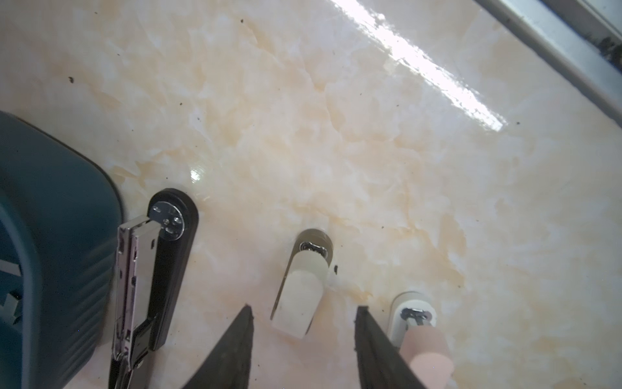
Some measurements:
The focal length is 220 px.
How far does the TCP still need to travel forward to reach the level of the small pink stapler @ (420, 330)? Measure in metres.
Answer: Estimated 0.017 m.
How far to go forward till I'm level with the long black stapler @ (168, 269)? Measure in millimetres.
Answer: The long black stapler @ (168, 269) is 68 mm ahead.
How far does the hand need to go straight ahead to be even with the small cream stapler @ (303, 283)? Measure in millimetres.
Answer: Approximately 26 mm.
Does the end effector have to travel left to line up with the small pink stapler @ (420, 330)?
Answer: no
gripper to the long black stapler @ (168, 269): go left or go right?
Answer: Pretty sure it's left.
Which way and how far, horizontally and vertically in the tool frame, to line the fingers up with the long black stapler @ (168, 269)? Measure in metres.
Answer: The in-plane displacement from the gripper axis to the long black stapler @ (168, 269) amounts to 0.104 m left and 0.039 m down.
